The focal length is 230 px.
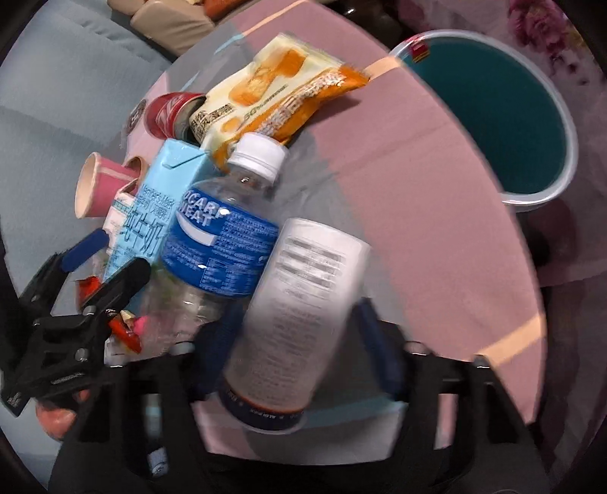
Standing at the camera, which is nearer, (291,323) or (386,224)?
(291,323)

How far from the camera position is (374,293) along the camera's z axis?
12.7 centimetres

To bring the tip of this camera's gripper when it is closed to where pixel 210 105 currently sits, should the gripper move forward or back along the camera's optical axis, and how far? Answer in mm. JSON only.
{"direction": "forward", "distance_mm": 26}

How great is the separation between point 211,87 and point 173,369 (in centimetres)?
29.1

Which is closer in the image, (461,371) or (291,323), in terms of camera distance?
(461,371)

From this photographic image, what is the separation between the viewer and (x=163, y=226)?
0.409 ft

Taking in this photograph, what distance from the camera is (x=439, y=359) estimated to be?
0.222 ft

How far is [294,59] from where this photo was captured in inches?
5.43

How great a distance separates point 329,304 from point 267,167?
7.8 cm

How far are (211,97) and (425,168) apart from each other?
0.572 ft

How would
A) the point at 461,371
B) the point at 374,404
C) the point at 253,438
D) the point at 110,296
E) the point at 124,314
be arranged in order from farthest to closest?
the point at 124,314 → the point at 253,438 → the point at 374,404 → the point at 110,296 → the point at 461,371

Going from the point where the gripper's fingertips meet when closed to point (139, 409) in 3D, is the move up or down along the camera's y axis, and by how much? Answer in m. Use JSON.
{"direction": "down", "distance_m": 0.020}

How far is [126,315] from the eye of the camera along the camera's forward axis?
0.598 ft

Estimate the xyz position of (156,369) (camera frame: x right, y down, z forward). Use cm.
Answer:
(-5.1, 4.4, 6.3)

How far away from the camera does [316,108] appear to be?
0.141m

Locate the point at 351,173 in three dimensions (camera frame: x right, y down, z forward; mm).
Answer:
(33, -45, 139)

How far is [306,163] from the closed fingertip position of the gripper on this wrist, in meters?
0.096

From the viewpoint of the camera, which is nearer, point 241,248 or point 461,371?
point 461,371

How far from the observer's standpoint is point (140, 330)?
19.8cm

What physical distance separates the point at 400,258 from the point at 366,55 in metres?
0.167

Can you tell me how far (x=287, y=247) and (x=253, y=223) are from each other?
2.1 centimetres

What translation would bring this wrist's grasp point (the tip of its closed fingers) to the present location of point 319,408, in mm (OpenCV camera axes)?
(12, 74, 1)

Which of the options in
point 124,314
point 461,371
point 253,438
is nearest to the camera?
point 461,371

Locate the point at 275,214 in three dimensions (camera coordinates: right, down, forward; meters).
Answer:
(-0.017, -0.022, 0.160)

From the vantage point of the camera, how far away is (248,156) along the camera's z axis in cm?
11.9

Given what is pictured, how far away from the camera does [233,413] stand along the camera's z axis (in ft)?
0.304

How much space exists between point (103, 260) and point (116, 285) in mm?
198
